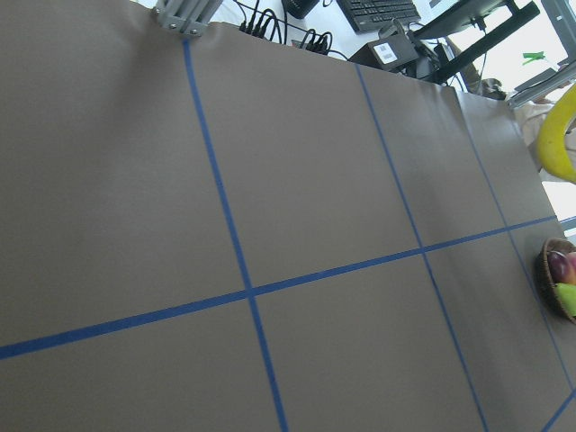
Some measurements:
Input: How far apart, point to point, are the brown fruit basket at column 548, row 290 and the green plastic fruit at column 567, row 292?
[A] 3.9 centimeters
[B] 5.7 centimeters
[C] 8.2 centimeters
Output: A
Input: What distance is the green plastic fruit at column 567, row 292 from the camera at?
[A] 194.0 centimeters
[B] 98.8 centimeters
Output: B
